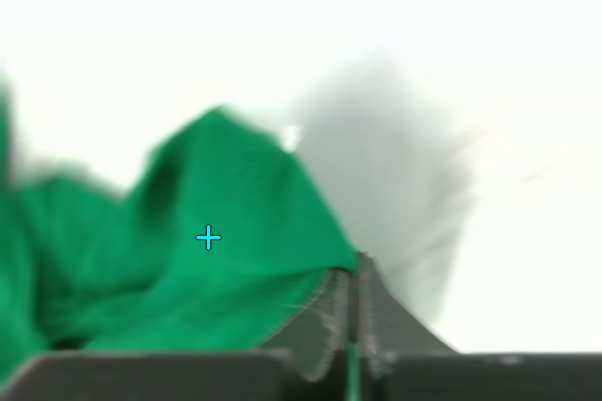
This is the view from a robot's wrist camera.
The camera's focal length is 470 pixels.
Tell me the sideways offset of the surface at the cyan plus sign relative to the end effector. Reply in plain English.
From here, 69 mm left.
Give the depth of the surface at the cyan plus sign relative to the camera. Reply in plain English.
I'd say 221 mm.
